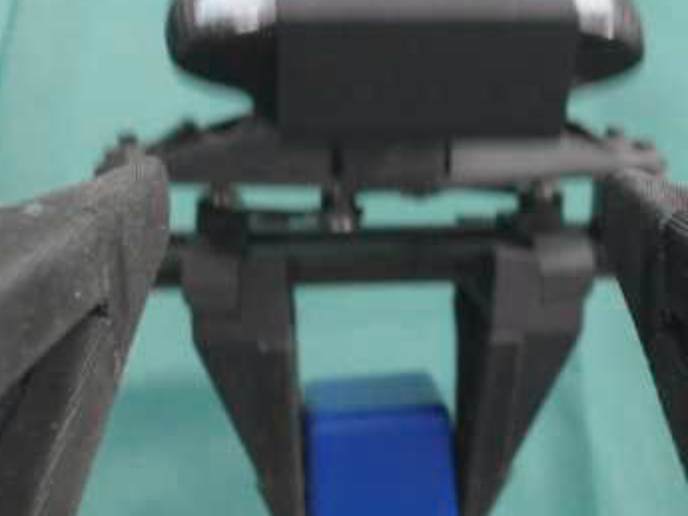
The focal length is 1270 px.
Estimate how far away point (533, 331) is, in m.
0.27
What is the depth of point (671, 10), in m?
0.57
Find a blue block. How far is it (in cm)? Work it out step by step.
Location: (375, 429)
Edges: (308, 467), (451, 455)
Apparent size = √((451 - 308)² + (467 - 455)²) = 144 px
Real size ≈ 3.2 cm
Depth = focal length · real size / apparent size = 1270 · 3.2 / 144 = 28.2 cm
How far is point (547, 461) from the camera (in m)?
0.43
